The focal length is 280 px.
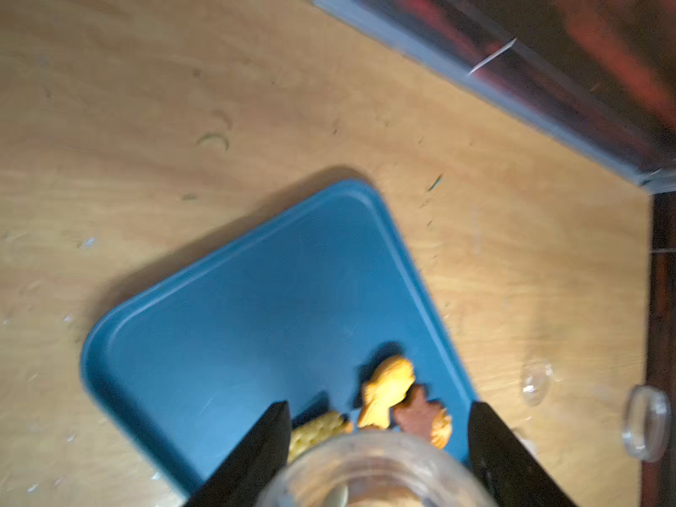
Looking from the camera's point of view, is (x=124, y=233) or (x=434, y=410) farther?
(x=434, y=410)

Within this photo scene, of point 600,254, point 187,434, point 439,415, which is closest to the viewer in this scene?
point 187,434

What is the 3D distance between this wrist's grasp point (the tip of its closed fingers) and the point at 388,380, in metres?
0.154

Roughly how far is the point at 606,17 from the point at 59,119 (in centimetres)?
40.7

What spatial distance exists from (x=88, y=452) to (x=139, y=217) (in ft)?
0.427

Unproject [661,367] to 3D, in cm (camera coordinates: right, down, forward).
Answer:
(62.7, 20.7, 46.8)

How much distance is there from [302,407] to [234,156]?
0.183 metres

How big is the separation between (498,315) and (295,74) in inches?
12.24

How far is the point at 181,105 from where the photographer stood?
20.2cm

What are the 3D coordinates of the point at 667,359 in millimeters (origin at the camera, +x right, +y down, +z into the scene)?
(632, 191, 462)

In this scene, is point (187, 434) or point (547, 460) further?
point (547, 460)

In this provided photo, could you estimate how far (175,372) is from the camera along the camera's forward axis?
19.7 centimetres

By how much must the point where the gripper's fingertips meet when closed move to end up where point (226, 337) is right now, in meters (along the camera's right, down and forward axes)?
(-0.088, 0.003, 0.114)

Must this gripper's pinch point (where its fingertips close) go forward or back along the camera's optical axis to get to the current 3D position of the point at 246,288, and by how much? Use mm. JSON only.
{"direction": "forward", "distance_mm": 119}

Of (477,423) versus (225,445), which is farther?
(225,445)

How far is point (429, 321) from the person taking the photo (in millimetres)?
270

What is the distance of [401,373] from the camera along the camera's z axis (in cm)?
24.0

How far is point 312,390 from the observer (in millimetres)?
229

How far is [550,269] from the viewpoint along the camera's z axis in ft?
1.163

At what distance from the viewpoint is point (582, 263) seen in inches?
15.21

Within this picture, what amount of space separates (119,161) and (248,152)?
0.073m

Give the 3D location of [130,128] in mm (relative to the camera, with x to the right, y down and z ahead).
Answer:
(-124, -71, 192)

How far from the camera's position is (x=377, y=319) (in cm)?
25.1

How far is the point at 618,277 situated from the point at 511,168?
0.319 meters

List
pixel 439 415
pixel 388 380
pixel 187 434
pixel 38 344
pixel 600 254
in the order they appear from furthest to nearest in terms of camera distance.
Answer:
pixel 600 254
pixel 439 415
pixel 388 380
pixel 187 434
pixel 38 344

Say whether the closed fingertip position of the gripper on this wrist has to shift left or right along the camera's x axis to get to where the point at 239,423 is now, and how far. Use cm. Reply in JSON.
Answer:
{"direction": "left", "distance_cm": 8.0}

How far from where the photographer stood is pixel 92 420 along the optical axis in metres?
0.184
